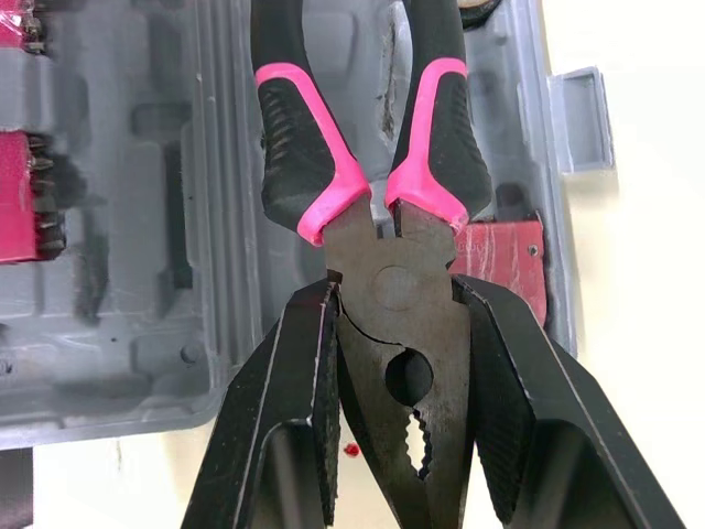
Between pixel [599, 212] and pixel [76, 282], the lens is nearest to pixel [76, 282].
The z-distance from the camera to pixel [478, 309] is 7.7 centimeters.
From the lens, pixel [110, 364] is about 15.4 centimeters away.
